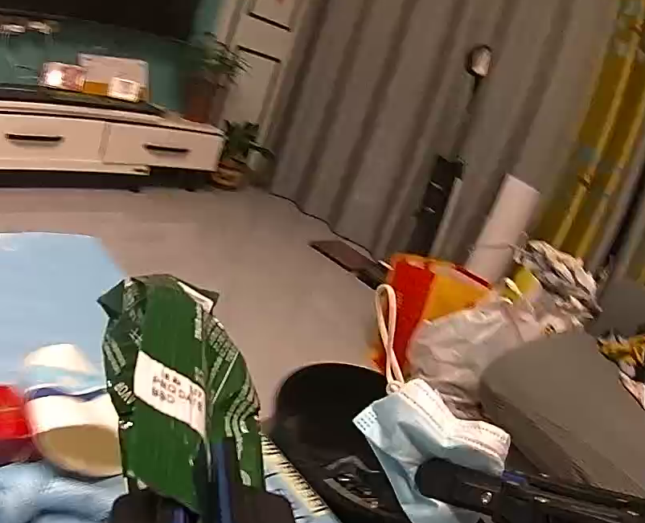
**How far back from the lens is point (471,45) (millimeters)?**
It's roughly 2090 millimeters from the lens.

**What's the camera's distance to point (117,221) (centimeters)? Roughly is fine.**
175 centimeters or so.

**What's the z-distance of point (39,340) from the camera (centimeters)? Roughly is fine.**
Point (39,340) sits about 37 centimeters away.

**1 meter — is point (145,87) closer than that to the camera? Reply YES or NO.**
NO

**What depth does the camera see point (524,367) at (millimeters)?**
Looks like 893 millimeters.

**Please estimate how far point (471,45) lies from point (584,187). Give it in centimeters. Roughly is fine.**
Looks like 81 centimeters.

